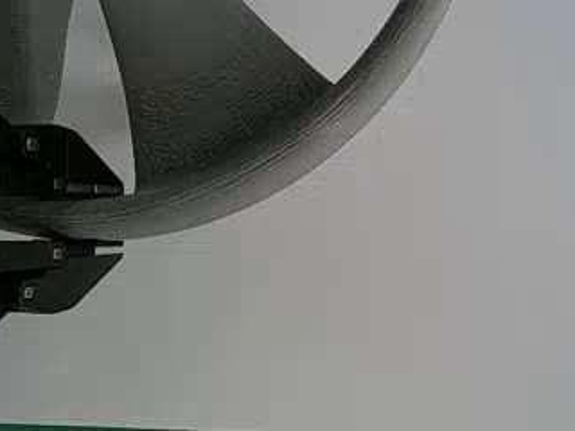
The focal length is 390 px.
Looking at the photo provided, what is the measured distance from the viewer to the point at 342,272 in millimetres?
327

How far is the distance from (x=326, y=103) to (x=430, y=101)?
0.855ft

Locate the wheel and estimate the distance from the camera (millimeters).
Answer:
(274, 169), 117 millimeters

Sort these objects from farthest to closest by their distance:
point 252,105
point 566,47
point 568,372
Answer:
point 566,47
point 568,372
point 252,105

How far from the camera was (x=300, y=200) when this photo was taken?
334 millimetres

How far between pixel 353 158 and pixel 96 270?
248 millimetres

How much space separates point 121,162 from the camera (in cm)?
33.9

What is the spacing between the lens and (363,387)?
0.32m

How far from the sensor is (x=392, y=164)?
33.6cm

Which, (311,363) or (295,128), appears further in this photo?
(311,363)

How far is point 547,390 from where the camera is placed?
0.32 m

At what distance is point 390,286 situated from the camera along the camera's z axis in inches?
12.81

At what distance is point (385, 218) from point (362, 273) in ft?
0.17

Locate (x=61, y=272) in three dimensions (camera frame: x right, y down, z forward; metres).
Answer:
(-0.071, 0.018, 0.119)

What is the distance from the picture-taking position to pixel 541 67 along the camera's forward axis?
0.34m

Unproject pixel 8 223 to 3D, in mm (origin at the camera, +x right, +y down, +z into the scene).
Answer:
(-96, 3, 129)

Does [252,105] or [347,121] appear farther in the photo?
[252,105]

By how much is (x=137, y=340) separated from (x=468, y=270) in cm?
28.4
